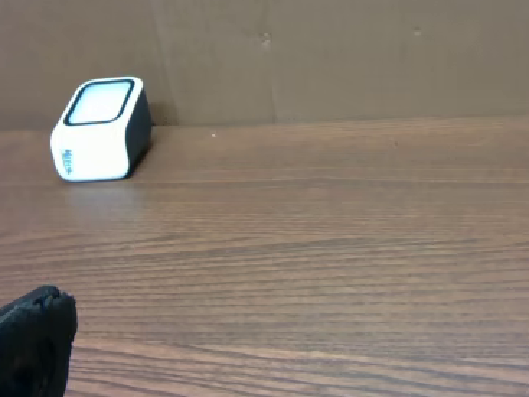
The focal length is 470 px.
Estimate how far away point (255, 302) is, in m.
0.351
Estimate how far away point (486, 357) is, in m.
0.289
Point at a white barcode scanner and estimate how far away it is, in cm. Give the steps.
Pixel: (103, 133)
Edge pixels: (53, 132), (150, 126)
Size in the image = sqrt((150 - 53)^2 + (132 - 126)^2) = 97 px
Physical size: about 11.2 cm
Depth = focal length * physical size / size in the image = 470 * 11.2 / 97 = 54.3 cm
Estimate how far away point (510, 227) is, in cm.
40.2
